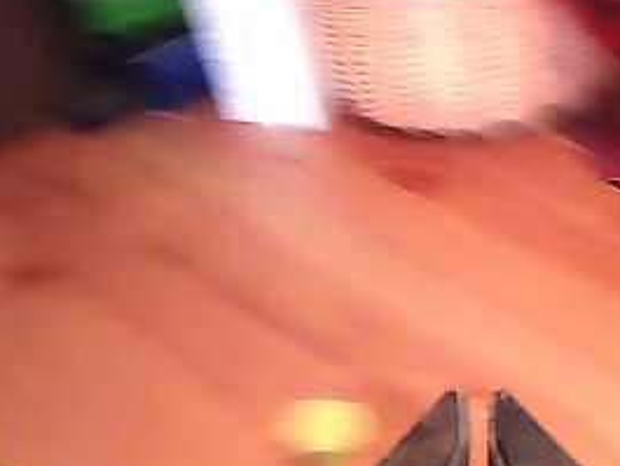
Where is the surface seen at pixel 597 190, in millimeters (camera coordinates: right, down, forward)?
(181, -26, 654)

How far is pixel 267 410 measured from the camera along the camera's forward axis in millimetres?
556

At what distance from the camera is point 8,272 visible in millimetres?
680

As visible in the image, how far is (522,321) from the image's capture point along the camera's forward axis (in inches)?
22.63

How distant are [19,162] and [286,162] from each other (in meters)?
0.19

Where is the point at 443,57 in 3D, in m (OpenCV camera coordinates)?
(0.083, -0.110, 0.657)

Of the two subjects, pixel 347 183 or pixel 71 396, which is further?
pixel 347 183

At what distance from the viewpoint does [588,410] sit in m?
0.52

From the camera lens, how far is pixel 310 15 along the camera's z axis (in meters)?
0.71

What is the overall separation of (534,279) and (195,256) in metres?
0.21

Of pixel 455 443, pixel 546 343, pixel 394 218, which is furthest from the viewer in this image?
pixel 394 218

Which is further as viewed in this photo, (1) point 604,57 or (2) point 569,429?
(1) point 604,57

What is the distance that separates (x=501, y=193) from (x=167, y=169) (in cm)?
23.0

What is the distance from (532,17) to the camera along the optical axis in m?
0.64

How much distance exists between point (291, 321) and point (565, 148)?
8.88 inches

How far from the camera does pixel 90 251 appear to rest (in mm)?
684

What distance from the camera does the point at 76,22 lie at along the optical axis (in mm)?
786

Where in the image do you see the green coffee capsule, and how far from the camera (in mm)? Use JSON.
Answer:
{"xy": [324, 436], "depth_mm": 500}
